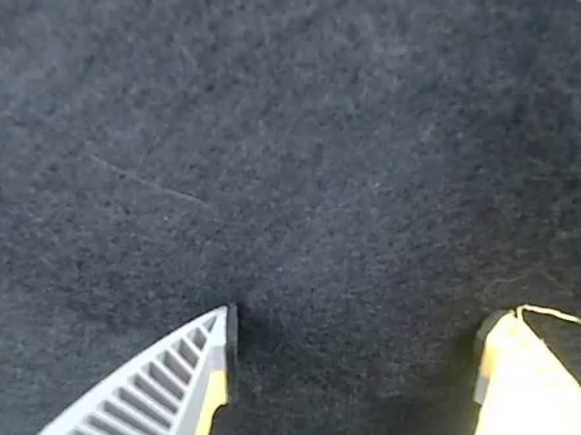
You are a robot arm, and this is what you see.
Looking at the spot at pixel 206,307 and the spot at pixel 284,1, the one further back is the spot at pixel 206,307.
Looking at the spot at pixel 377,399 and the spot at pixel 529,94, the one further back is the spot at pixel 377,399.
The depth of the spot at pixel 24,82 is 13.1 centimeters.
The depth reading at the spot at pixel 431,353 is 13.9 centimeters.
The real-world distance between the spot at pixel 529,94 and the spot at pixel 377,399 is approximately 7.7 centimeters.
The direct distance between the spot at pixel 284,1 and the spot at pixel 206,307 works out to 7.2 centimeters.
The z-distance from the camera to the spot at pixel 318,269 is 13.5 centimeters.
